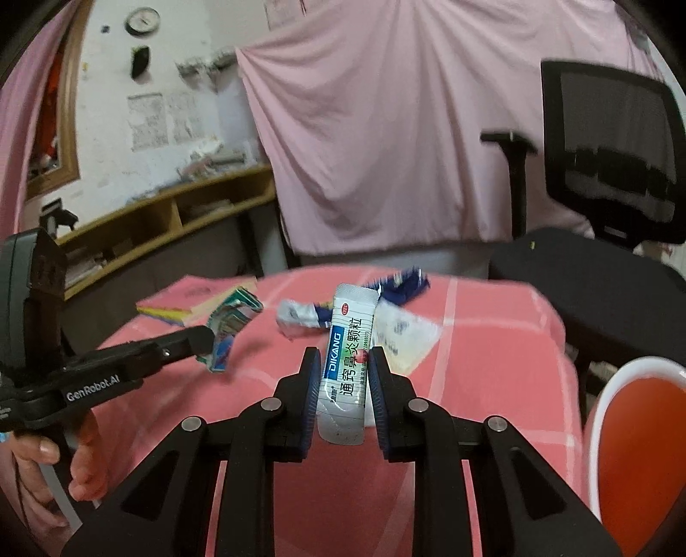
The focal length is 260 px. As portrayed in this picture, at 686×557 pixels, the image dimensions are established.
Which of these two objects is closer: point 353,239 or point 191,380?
point 191,380

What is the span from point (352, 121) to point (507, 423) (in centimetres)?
104.1

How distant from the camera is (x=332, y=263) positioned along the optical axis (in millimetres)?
1234

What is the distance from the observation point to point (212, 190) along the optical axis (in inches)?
38.13

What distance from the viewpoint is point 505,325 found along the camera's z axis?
192 mm

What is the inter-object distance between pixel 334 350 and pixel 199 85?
153.8 centimetres

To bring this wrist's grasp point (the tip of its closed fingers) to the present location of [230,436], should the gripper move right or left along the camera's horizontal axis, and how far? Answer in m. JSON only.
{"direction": "left", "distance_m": 0.035}

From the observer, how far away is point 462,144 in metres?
0.706

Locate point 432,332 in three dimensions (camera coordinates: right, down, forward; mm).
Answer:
(75, 37, 203)

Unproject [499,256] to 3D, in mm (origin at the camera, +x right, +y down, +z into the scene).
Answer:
(261, -49, 376)

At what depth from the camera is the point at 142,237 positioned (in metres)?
0.756

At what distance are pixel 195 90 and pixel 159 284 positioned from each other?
1.002 meters

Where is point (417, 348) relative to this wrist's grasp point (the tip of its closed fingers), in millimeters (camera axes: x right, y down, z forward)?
(59, 12, 66)

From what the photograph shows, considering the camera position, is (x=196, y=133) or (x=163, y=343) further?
(x=196, y=133)

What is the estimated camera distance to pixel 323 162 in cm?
97.7

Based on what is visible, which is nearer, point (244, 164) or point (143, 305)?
point (143, 305)

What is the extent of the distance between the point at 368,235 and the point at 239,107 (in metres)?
0.929

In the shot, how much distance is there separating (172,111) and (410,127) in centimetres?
108.2

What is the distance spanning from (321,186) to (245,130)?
0.532m

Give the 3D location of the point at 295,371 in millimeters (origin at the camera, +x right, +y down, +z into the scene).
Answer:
(-36, 70, 205)

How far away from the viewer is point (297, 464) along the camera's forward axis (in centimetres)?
12.8

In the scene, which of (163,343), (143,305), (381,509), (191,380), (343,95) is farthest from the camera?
(343,95)

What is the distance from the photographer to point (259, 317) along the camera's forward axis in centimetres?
29.4

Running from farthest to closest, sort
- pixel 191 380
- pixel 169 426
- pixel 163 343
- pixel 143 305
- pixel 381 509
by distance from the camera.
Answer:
pixel 143 305 → pixel 191 380 → pixel 169 426 → pixel 163 343 → pixel 381 509

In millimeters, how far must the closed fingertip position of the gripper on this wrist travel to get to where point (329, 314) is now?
113

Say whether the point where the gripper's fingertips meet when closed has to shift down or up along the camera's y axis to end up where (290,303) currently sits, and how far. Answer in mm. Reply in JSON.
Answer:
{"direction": "up", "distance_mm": 21}

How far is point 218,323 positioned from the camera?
0.176 metres
